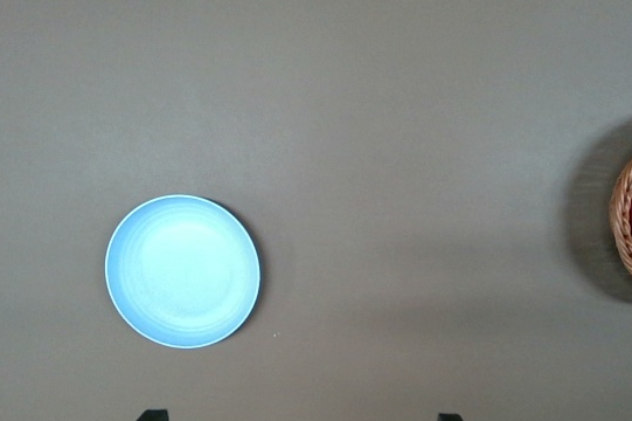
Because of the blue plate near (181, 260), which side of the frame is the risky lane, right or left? Left.
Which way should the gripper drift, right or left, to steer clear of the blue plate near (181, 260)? Right.
